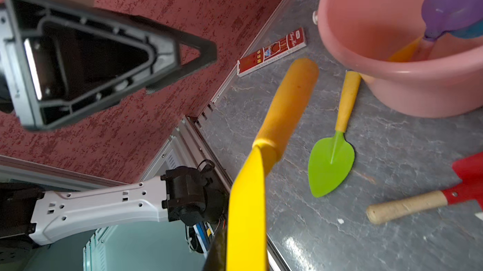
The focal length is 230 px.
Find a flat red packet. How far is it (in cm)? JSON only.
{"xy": [272, 51], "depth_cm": 57.2}
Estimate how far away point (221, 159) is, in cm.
56.8
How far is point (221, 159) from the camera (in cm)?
56.6
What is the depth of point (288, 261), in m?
0.384
